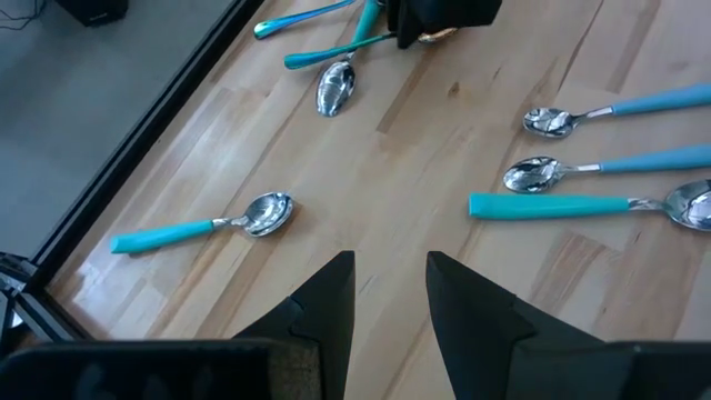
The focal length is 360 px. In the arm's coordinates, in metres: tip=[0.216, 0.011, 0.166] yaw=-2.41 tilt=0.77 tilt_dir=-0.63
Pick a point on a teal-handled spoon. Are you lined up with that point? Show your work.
Teal-handled spoon: pixel (206, 227)
Where the gripper would land if lowered vertically: (421, 319)
Error right in the image ~ -0.196 m
Error up in the image ~ 0.087 m
Image right, in the arm's axes = (cos(yaw), sin(yaw)) = (cos(-2.41), sin(-2.41)) = (-0.744, -0.668)
Image up, in the arm's axes = (-sin(yaw), cos(yaw)) = (0.668, -0.744)
Move = error right * image right + error up * image up = -0.196 * (-0.744, -0.668) + 0.087 * (0.668, -0.744) = (0.204, 0.066) m
New position = tip + move = (0.216, 0.011) + (0.204, 0.066) = (0.420, 0.077) m
Distance to move = sqrt(0.204**2 + 0.066**2) = 0.214 m
Lined up (within 0.02 m)? 0.214 >= 0.02, so no
